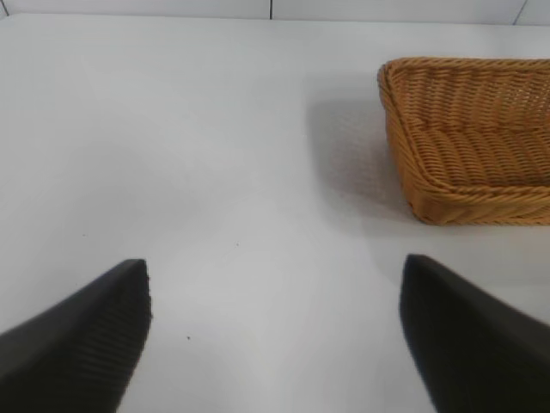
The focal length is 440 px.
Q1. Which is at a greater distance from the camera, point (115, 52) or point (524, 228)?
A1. point (115, 52)

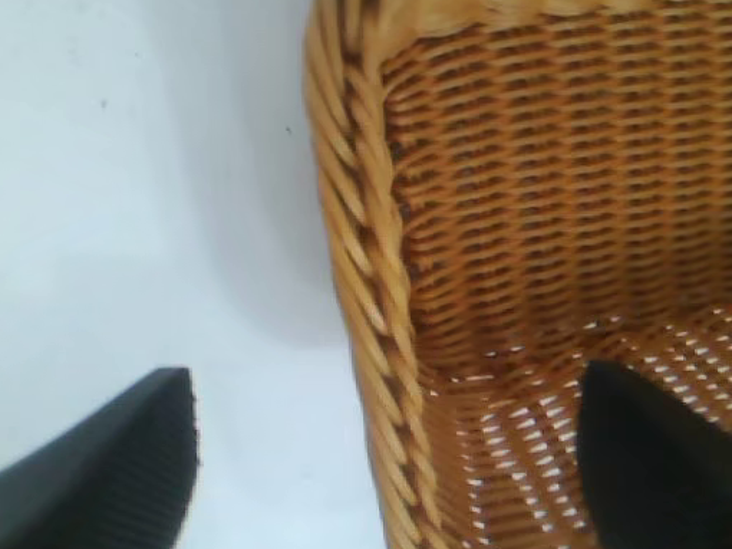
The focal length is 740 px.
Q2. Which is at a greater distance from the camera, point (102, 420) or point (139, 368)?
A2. point (139, 368)

